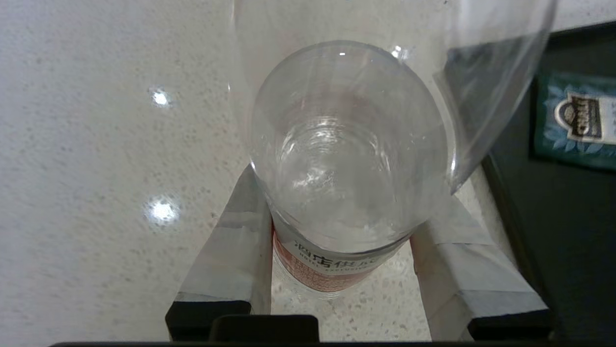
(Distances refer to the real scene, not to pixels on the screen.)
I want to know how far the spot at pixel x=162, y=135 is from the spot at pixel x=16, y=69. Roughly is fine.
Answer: 7in.
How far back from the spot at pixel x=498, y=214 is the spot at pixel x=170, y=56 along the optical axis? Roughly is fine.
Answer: 3in.
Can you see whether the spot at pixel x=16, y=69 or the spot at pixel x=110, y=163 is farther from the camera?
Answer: The spot at pixel x=16, y=69.
